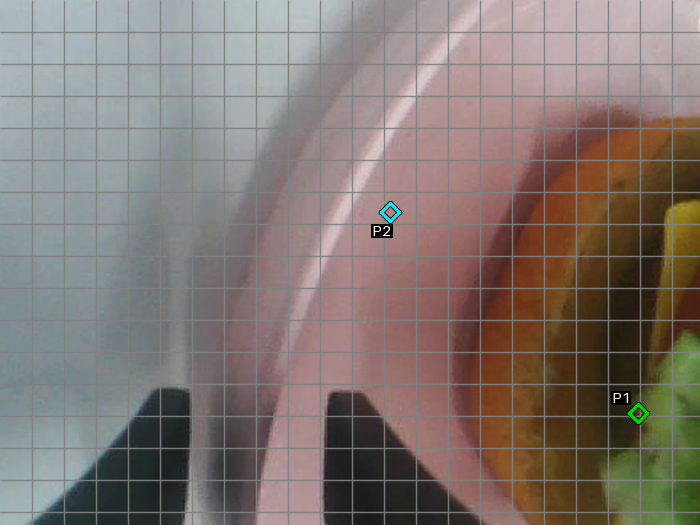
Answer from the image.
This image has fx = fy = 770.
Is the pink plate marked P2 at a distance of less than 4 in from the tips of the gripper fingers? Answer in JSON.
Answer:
{"answer": true}
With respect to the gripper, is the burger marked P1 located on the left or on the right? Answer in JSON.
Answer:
{"answer": "right"}
